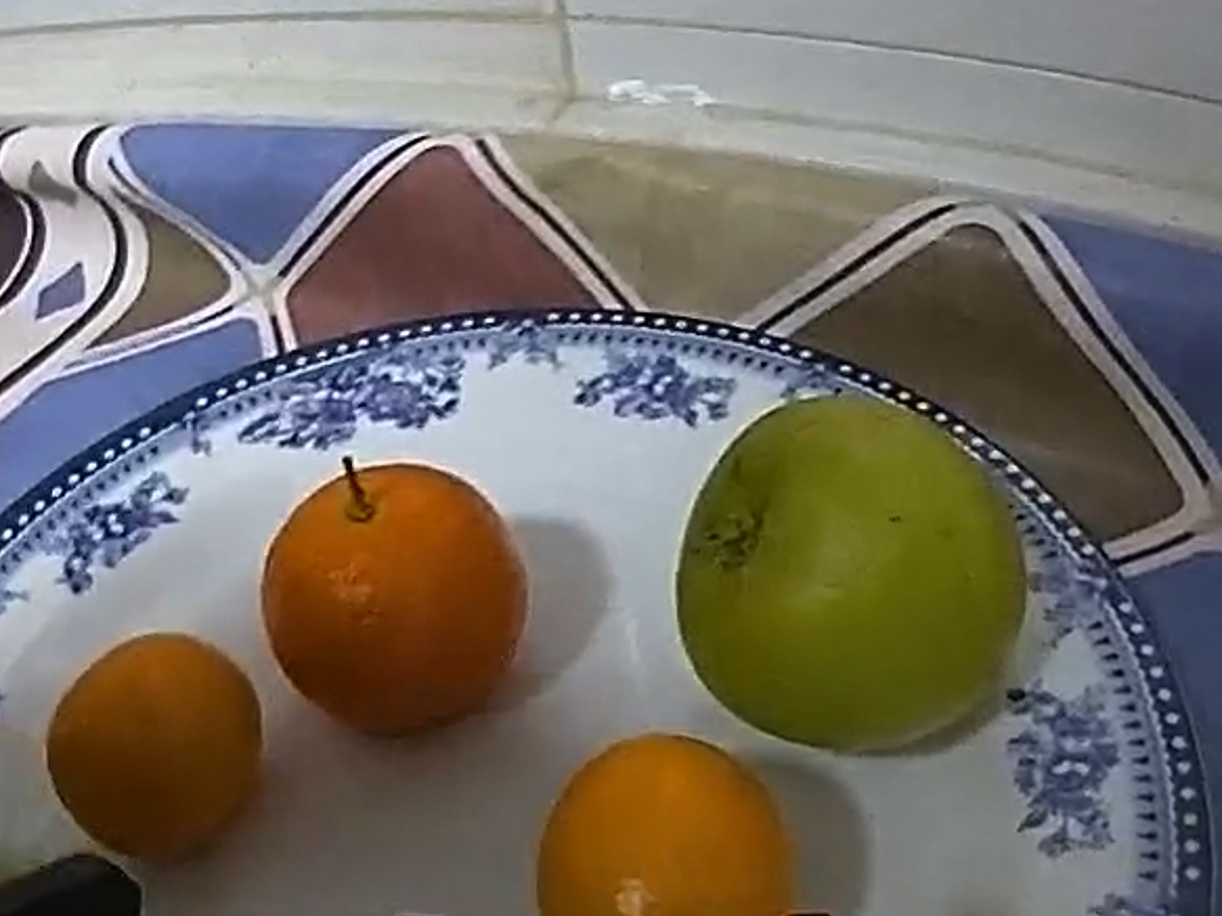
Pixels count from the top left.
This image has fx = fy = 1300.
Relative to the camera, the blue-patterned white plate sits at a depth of 16.5 cm.
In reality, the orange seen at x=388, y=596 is 4.0 cm wide.
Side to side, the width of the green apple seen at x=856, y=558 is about 4.7 cm.
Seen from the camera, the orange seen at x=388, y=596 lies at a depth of 18.3 cm.
